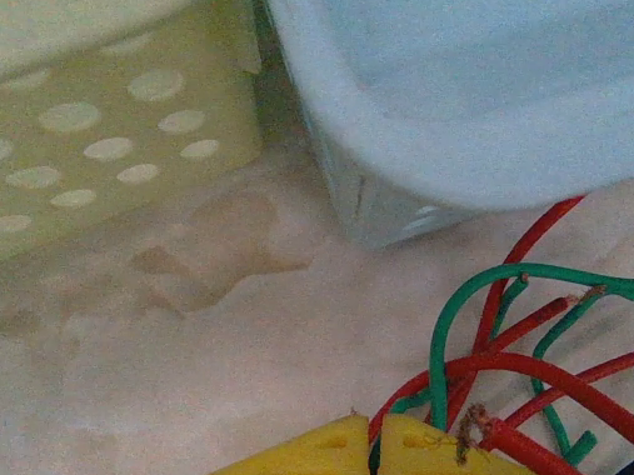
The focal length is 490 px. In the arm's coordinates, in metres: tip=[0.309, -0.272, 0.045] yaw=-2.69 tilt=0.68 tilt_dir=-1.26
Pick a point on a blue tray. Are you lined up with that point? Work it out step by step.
Blue tray: pixel (478, 171)
Spot straight below the gripper: (358, 424)
Error right in the image ≈ 0.005 m
Error up in the image ≈ 0.032 m
Image right, in the arm's axes = (cos(yaw), sin(yaw)) = (cos(-2.69), sin(-2.69)) = (-0.900, -0.436)
Image up, in the arm's axes = (-sin(yaw), cos(yaw)) = (0.436, -0.900)
Move = error right × image right + error up × image up = 0.005 × (-0.900, -0.436) + 0.032 × (0.436, -0.900) = (0.009, -0.031) m
New position = tip + move = (0.309, -0.272) + (0.009, -0.031) = (0.318, -0.303) m
Distance to move = √(0.009² + (-0.031)²) = 0.032 m
Lined up (within 0.02 m)? 0.032 ≥ 0.02, so no
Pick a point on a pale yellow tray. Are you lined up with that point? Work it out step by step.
Pale yellow tray: pixel (104, 146)
Spot straight below the gripper: (358, 424)
Error right in the image ≈ -0.053 m
Error up in the image ≈ 0.054 m
Image right, in the arm's axes = (cos(yaw), sin(yaw)) = (cos(-2.69), sin(-2.69)) = (-0.900, -0.436)
Image up, in the arm's axes = (-sin(yaw), cos(yaw)) = (0.436, -0.900)
Move = error right × image right + error up × image up = -0.053 × (-0.900, -0.436) + 0.054 × (0.436, -0.900) = (0.071, -0.025) m
New position = tip + move = (0.309, -0.272) + (0.071, -0.025) = (0.380, -0.297) m
Distance to move = √(0.071² + (-0.025)²) = 0.075 m
Lined up (within 0.02 m)? 0.075 ≥ 0.02, so no
